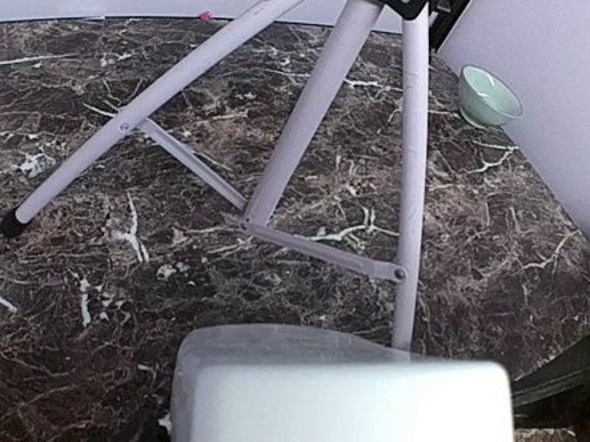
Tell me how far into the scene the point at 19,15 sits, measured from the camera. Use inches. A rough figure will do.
Around 19 inches.
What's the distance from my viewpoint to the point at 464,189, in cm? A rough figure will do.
57 centimetres from the camera.
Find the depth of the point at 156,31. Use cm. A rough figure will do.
Its depth is about 54 centimetres.
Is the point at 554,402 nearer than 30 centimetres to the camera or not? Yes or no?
Yes
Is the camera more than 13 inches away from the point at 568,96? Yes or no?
Yes
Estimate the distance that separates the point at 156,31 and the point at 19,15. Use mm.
191 millimetres or so.
